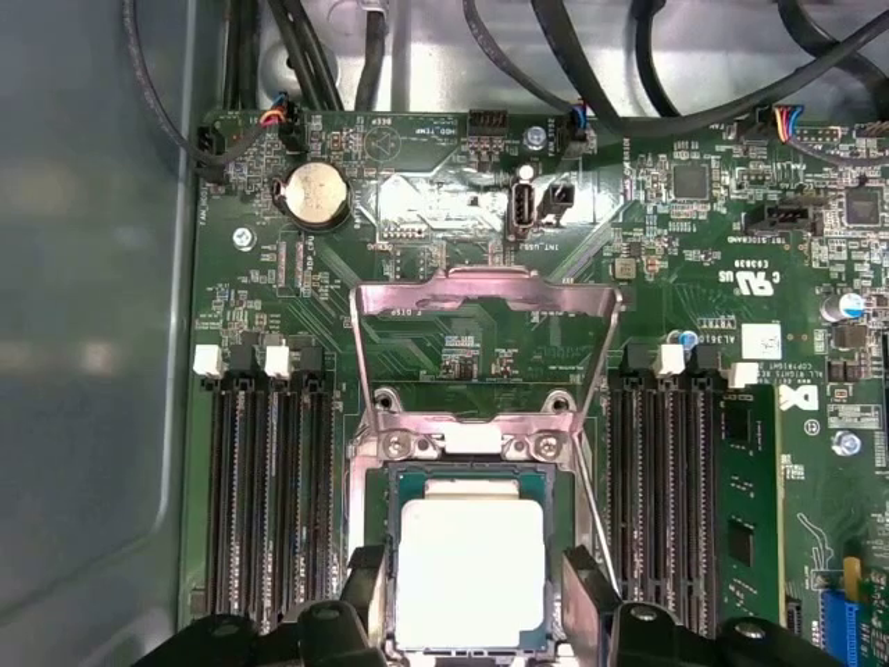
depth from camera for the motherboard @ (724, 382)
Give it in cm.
16.5
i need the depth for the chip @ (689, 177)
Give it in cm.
18.2
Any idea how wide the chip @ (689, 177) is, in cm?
1.2
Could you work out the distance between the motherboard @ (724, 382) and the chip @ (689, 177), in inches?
2.7
